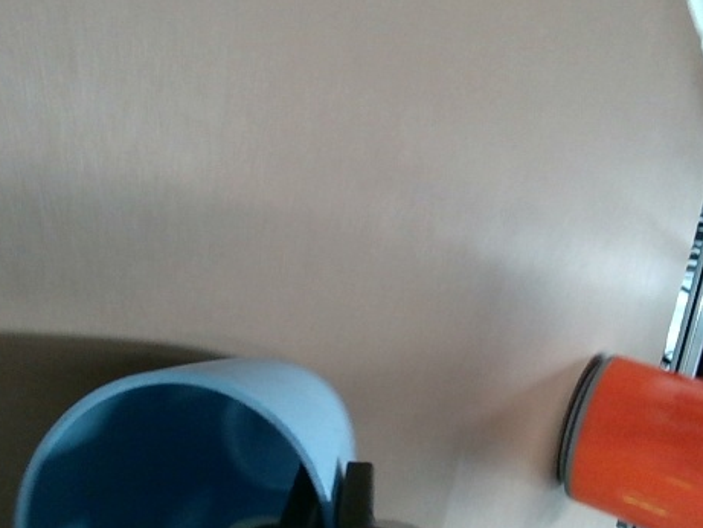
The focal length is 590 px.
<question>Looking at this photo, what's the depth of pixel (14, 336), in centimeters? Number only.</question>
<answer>16.8</answer>
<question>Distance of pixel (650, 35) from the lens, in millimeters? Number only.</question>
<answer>566</answer>
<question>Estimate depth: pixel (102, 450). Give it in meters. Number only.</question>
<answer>0.165</answer>
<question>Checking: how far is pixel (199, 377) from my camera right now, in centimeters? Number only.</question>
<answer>13.6</answer>
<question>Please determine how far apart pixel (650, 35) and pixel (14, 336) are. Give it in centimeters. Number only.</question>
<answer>60.2</answer>
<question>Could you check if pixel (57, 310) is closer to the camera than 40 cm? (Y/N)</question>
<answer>Y.</answer>
